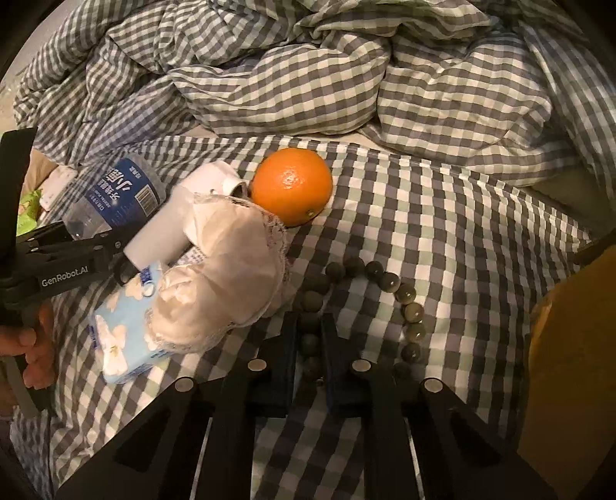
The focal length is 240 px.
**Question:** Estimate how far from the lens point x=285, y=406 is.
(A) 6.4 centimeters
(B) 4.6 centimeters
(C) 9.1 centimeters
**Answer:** A

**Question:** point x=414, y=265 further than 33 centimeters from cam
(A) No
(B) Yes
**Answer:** A

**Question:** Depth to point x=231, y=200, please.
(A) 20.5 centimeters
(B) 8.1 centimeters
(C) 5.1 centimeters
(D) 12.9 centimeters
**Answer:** D

